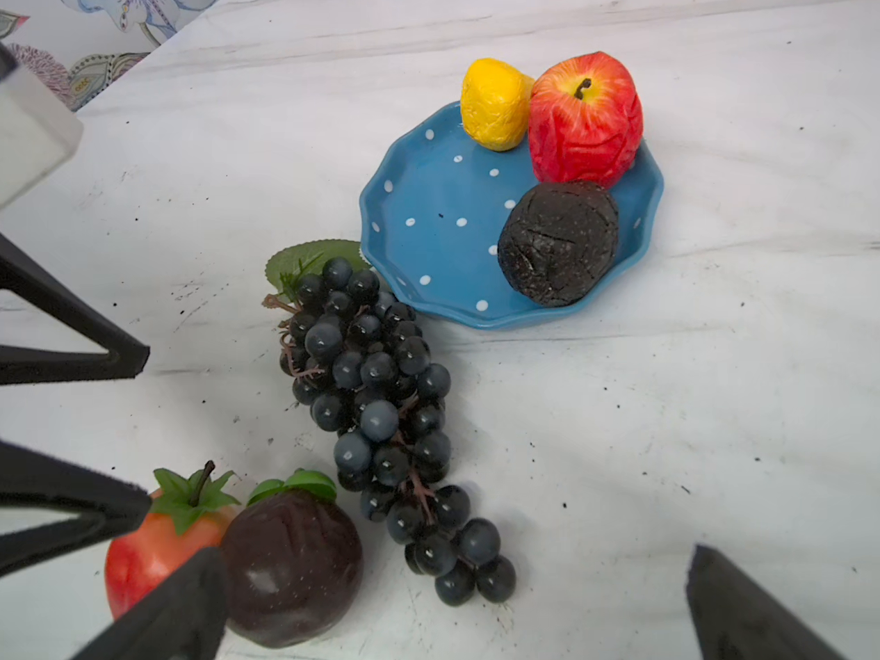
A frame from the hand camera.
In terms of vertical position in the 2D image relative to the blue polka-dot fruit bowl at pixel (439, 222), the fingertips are further down.
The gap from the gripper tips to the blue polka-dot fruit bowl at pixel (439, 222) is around 0.255 m.
